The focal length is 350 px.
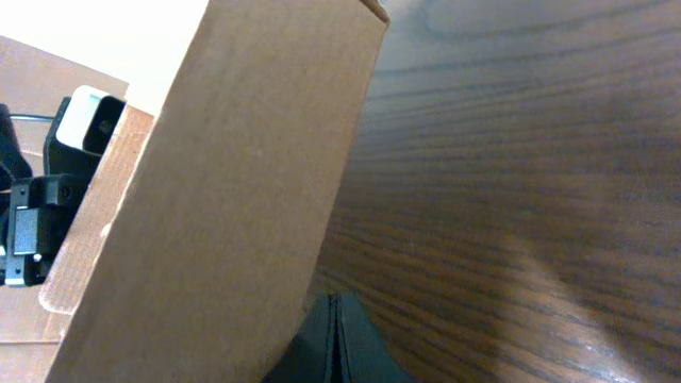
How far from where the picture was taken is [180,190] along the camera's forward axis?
2.67 inches

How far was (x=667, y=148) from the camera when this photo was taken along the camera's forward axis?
0.101m

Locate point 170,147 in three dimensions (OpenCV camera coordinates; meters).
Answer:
(-0.032, -0.008, 0.067)

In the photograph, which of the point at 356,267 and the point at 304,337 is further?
the point at 356,267

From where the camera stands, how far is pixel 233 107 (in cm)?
7.5

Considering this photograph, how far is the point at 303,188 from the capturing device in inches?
3.36

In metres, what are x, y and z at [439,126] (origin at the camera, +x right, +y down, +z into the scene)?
(0.050, -0.031, 0.168)

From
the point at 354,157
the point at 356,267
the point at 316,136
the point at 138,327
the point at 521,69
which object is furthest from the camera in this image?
the point at 354,157

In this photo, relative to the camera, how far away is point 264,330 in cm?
7.6

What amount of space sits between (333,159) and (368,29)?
0.040 m

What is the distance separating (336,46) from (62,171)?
0.771 ft

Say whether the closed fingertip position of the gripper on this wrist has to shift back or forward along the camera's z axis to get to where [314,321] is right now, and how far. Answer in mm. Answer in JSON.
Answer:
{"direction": "back", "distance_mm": 20}

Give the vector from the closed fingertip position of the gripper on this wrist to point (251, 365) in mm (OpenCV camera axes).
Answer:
(-18, 3, -20)

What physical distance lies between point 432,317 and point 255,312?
0.096 metres

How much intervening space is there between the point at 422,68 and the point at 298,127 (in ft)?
0.411

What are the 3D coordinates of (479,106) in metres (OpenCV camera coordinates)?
(0.063, -0.037, 0.153)

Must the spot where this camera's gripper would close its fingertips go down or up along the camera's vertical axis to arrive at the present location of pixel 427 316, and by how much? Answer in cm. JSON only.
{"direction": "down", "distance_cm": 2.0}

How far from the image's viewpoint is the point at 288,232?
0.082 m

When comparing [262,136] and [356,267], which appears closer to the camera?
[262,136]

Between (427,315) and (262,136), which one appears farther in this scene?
(427,315)

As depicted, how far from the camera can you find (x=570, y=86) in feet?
0.411

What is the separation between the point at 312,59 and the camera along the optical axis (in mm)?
87

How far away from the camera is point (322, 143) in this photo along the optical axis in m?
0.089

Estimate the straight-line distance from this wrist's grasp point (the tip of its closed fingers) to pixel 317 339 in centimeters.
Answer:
2.8

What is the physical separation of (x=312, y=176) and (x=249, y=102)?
2.3 cm

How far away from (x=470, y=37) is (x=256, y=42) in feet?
0.416

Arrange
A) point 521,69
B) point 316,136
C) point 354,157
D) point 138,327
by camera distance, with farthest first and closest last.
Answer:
point 354,157 > point 521,69 > point 316,136 > point 138,327
